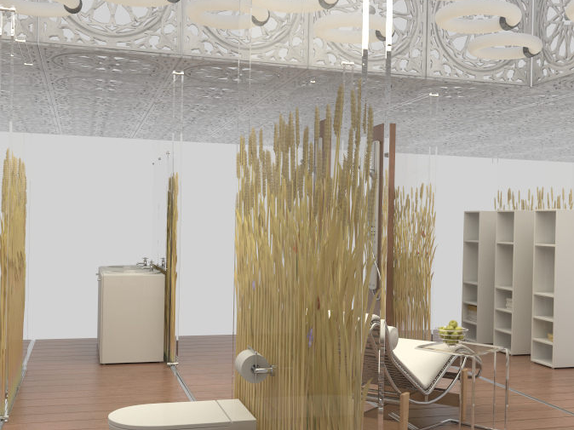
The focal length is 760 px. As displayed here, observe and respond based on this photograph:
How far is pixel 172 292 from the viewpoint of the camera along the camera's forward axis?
266 inches

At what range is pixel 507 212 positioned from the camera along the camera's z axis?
7845 millimetres

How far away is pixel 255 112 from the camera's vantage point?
3456 mm

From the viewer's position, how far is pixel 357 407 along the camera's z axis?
211cm

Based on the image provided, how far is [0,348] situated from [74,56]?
3.23m

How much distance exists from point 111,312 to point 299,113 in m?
4.50

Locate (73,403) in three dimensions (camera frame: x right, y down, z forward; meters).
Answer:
(-1.49, 1.32, 5.33)

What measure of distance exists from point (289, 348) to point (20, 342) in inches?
140

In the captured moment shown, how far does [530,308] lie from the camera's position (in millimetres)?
7520

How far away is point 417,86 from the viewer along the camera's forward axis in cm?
810

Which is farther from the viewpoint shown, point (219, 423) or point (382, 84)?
point (219, 423)

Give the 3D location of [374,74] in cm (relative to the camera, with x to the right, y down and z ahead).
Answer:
(26, -41, 222)

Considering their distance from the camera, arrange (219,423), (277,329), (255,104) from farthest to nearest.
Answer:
1. (255,104)
2. (219,423)
3. (277,329)

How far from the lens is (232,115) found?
10.7m

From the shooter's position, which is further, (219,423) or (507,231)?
(507,231)

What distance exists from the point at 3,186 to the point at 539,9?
5755mm

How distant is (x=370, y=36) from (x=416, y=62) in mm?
5594

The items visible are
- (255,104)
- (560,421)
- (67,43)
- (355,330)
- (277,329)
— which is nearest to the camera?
(355,330)

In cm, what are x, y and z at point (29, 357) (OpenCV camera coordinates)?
(-238, 132, 710)

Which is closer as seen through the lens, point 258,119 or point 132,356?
point 258,119

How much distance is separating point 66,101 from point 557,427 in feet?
24.3

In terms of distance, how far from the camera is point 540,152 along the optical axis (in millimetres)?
7690

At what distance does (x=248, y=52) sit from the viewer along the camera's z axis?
11.9 feet
